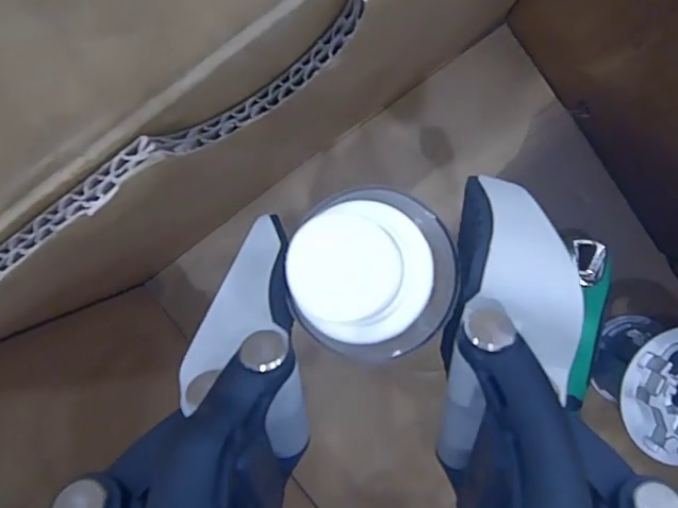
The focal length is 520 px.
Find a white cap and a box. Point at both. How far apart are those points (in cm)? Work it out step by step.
White cap: at (359, 265), depth ~ 9.5 cm
Box: at (638, 3), depth ~ 16.6 cm
Offset in the image plane ~ 11.3 cm
Depth offset = 16.6 - 9.5 = 7.1 cm
Distance = sqrt(offset in the image plane**2 + depth offset**2) = sqrt(11.3**2 + 7.1**2) = 13.3 cm
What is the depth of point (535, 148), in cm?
25.1
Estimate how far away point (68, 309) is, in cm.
17.0
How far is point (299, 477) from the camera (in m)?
0.249
